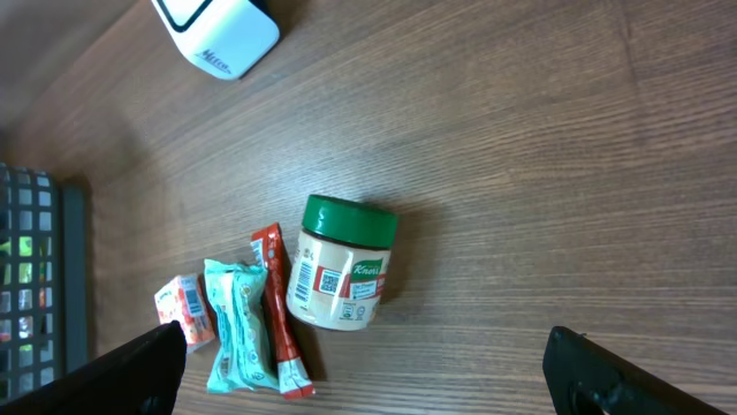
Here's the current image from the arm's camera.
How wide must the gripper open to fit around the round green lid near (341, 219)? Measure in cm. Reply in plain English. Maybe 2.5 centimeters.
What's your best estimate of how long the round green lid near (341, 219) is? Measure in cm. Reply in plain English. 6.2 centimeters.
